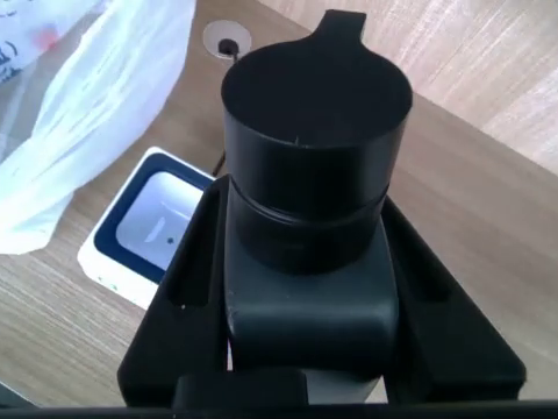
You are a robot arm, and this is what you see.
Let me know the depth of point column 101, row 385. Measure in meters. 0.295m
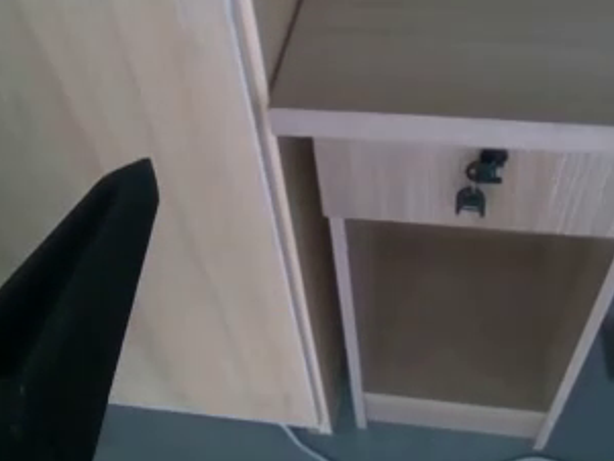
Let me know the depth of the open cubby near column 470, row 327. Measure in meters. 0.953m
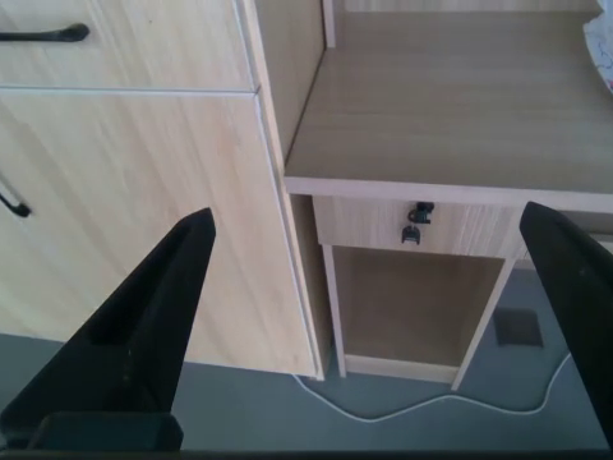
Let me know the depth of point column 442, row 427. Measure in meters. 0.902m
